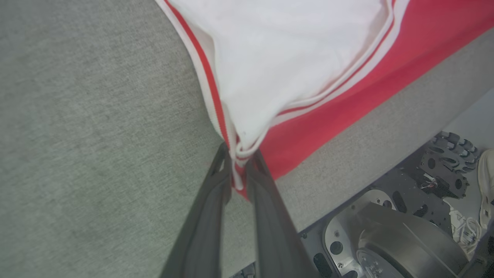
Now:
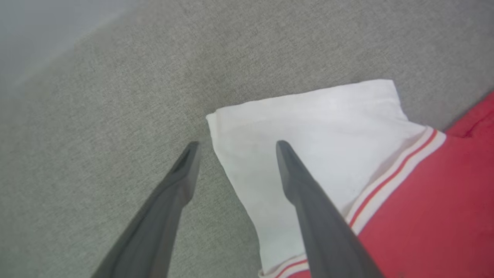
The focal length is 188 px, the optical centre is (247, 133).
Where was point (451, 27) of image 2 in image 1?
out of view
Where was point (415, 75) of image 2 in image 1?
out of view
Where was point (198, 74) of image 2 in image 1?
out of view
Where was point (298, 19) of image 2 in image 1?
out of view
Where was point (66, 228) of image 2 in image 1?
out of view
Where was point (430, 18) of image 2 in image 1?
out of view
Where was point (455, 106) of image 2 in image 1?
out of view
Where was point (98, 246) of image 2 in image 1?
out of view
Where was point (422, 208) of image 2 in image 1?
out of view
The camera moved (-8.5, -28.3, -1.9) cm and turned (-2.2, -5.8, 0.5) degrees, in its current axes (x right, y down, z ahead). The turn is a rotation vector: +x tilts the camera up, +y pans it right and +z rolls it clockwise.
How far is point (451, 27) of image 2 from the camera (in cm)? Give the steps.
In image 1: out of view, so can't triangulate
Depth by eye ≈ 14.9 cm
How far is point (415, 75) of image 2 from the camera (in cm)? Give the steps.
In image 1: out of view, so can't triangulate
Depth by eye ≈ 14.5 cm
